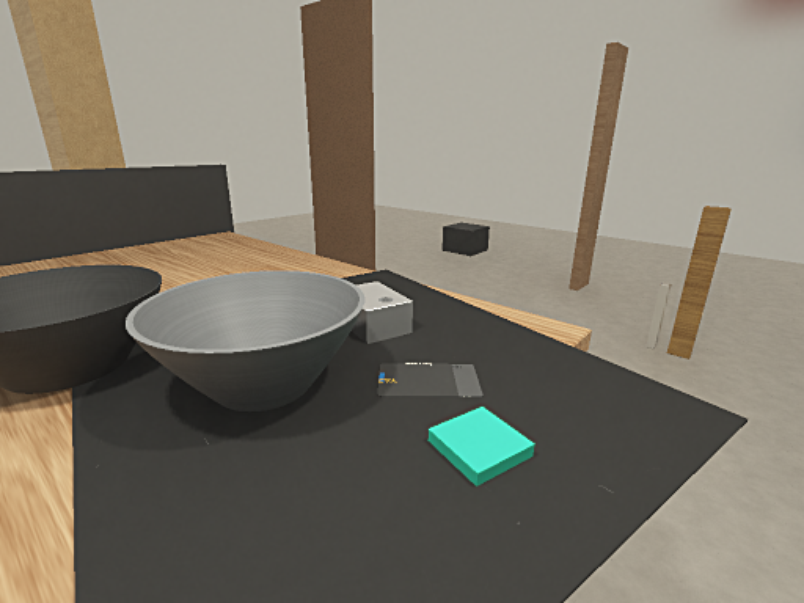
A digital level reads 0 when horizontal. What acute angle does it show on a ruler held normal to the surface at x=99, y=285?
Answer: 27°
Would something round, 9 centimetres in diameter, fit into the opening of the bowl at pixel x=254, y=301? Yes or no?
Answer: Yes
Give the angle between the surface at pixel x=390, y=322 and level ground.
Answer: 90°
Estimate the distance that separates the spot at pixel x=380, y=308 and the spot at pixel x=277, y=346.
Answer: 18 centimetres
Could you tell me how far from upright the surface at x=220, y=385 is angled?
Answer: 33°
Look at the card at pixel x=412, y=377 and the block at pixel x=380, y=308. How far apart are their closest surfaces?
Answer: 5 centimetres
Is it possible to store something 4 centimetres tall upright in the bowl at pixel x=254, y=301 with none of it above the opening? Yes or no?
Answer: Yes
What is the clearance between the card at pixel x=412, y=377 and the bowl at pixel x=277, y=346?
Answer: 5 centimetres
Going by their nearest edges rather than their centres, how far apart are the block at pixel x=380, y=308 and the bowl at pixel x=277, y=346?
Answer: 4 centimetres
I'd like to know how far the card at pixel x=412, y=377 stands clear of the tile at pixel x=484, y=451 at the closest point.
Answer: 3 centimetres
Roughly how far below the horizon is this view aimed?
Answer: 21°
